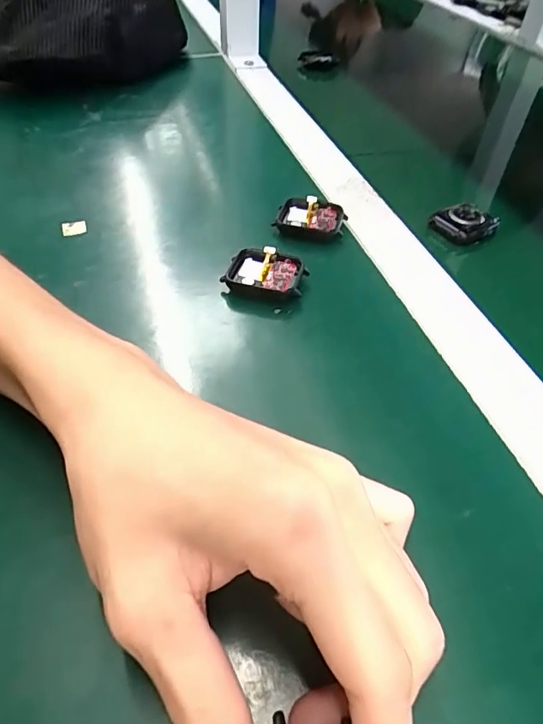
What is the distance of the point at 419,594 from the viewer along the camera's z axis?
143mm

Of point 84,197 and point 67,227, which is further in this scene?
point 84,197

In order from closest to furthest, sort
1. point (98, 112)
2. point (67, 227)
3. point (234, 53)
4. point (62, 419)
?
point (62, 419)
point (67, 227)
point (98, 112)
point (234, 53)

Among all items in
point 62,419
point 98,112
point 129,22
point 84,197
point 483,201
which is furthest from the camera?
point 483,201

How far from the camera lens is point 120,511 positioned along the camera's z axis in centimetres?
14.1

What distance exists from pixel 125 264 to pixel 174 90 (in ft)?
1.021

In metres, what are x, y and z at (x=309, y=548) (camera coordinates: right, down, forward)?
(0.010, 0.047, 0.120)

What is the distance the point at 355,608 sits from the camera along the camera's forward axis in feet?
0.398

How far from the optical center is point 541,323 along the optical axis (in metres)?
1.282

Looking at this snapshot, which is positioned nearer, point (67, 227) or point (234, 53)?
point (67, 227)

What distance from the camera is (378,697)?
121 millimetres

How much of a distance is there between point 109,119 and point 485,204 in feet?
2.120

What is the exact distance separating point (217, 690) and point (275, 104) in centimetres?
61.3

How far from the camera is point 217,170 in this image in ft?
1.708

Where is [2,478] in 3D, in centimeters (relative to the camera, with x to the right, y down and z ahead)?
(-11.3, 4.9, 20.1)

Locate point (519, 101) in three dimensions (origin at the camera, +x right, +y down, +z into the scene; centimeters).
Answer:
(37.1, -39.1, 72.0)

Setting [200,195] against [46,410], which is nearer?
[46,410]

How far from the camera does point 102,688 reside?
0.153 m

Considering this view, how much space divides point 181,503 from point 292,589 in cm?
3.8

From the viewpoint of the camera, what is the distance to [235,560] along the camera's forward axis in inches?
4.96

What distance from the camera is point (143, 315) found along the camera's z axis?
0.896ft

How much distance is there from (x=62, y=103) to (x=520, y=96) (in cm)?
63.9

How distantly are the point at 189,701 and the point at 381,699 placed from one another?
0.049 m
